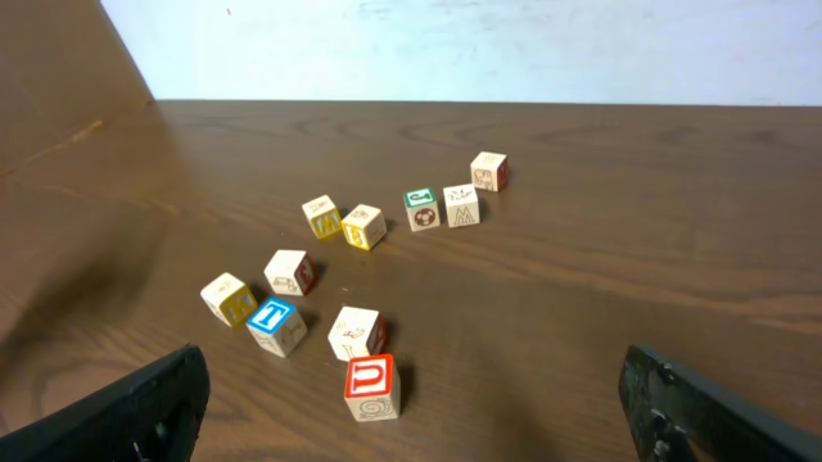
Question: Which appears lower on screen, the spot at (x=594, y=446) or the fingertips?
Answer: The spot at (x=594, y=446).

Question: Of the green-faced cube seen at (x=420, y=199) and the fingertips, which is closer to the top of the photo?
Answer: The green-faced cube seen at (x=420, y=199).

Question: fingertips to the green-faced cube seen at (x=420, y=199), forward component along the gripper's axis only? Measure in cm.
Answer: 30.8 cm.

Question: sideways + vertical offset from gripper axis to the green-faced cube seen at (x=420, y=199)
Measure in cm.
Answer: 1.1 cm to the right / 7.0 cm down.

